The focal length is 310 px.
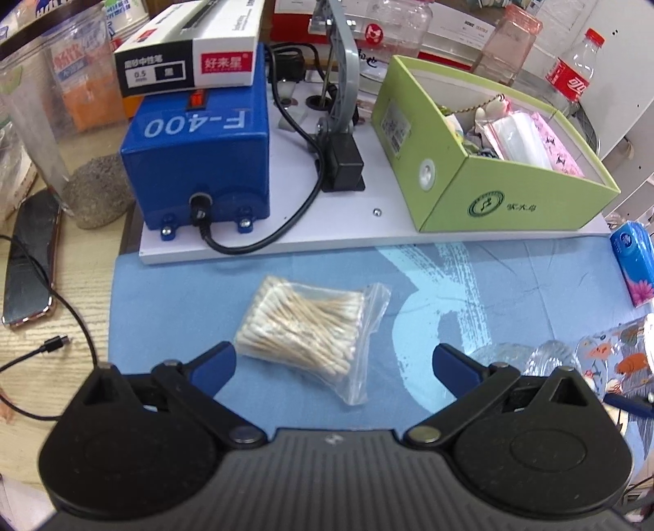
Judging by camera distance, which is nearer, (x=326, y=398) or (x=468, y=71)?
(x=326, y=398)

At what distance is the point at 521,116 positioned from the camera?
0.267 metres

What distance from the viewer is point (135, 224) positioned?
226mm

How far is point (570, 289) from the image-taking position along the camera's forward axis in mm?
285

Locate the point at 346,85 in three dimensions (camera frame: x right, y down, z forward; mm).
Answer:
(8, -146, 207)

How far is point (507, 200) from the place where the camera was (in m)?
0.227

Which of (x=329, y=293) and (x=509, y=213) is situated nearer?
(x=329, y=293)

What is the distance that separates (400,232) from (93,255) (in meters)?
0.270

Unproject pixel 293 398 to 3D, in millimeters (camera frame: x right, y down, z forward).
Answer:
(-28, 83, 187)

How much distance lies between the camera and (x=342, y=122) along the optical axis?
23.8 centimetres

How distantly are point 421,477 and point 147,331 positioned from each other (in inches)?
8.03

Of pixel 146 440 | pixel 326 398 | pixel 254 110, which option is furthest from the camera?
pixel 326 398

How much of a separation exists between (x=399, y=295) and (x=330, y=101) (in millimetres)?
236

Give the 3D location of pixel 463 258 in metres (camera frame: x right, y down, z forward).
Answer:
(0.118, -0.012, 0.266)

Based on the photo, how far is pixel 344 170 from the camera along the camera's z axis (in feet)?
0.763

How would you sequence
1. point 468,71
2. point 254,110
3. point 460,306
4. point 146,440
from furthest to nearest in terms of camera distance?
1. point 468,71
2. point 460,306
3. point 254,110
4. point 146,440

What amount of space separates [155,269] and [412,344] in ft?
0.670

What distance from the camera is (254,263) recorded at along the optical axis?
22.5 centimetres

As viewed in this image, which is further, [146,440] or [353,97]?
[353,97]

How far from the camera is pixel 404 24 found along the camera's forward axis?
0.214 m

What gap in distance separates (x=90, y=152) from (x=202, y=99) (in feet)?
0.352

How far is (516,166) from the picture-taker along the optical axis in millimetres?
187

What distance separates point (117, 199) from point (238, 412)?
209mm
